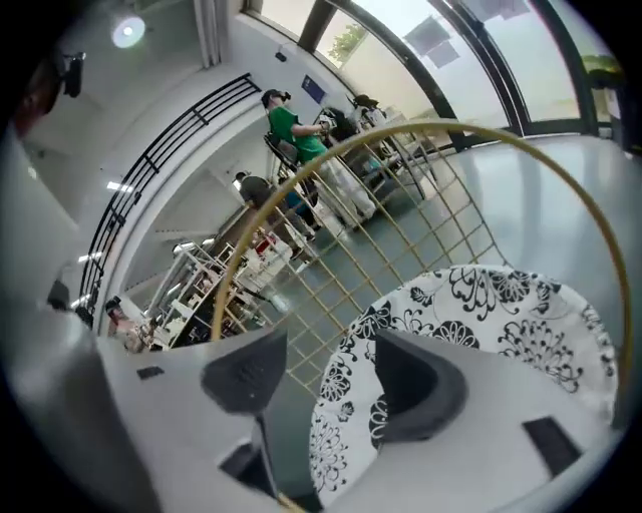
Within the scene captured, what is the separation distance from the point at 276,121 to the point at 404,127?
4.810ft

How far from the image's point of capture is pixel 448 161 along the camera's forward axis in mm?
1313

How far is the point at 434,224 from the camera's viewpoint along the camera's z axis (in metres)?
0.951

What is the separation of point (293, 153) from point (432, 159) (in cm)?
185.2

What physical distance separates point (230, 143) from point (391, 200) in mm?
2910

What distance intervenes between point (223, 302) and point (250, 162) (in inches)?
191.90

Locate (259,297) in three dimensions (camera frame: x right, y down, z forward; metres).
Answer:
(-0.920, 0.595, 1.931)

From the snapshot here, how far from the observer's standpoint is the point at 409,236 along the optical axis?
107.1 centimetres

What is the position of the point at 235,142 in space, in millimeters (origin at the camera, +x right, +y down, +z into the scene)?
(-1734, -2127, 2225)

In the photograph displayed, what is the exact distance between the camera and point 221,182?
3.162 metres

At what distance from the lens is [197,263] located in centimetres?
216.1

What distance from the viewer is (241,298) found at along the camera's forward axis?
8.708 feet

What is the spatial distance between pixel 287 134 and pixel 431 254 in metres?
1.520

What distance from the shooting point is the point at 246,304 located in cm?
265.6

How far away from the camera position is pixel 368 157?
4.753 ft

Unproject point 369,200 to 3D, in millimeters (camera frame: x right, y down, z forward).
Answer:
(473, -578, 1552)

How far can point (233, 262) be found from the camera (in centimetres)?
20.4

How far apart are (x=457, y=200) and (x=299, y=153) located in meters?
1.438
